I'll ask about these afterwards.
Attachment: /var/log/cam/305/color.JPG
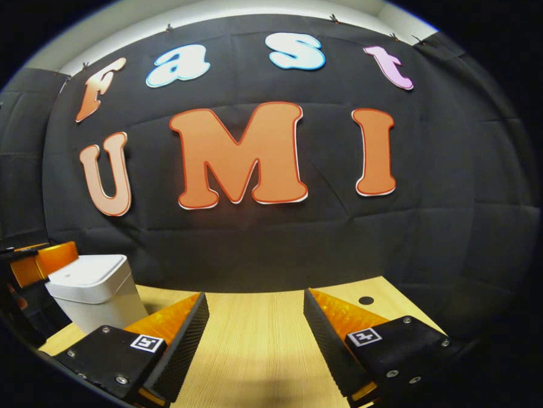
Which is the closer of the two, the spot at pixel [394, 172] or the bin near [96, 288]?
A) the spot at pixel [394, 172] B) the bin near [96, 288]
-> B)
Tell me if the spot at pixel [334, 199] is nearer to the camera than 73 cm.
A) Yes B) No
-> A)
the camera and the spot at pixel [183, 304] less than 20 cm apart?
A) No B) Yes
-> B)
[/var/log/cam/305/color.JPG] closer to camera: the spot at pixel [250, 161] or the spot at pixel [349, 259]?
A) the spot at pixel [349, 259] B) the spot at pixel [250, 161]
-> B)
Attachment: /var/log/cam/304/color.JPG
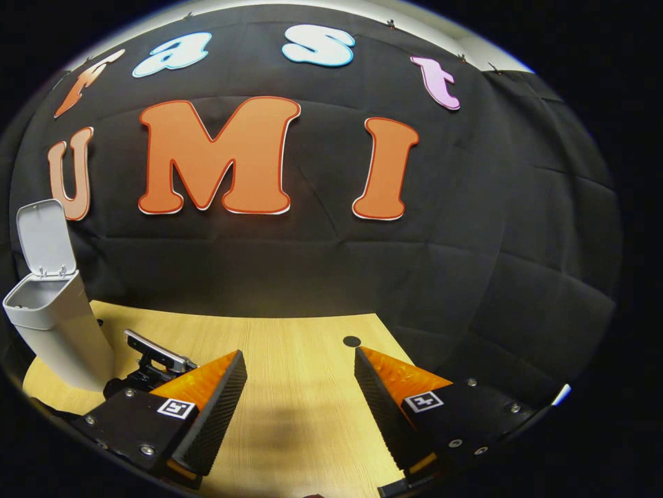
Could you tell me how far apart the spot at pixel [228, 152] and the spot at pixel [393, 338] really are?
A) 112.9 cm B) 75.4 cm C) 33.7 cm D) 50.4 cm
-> B)
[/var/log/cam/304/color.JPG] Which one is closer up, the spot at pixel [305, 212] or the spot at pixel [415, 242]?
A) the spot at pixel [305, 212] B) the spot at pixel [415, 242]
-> A)
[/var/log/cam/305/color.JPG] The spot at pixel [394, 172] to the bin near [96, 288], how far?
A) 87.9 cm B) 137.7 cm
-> A)
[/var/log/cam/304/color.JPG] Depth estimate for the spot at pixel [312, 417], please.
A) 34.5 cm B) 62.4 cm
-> A)
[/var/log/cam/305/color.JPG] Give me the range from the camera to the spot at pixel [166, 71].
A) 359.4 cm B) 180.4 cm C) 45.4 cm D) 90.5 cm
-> C)
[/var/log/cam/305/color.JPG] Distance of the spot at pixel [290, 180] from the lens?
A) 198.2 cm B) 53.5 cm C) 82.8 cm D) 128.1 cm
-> B)
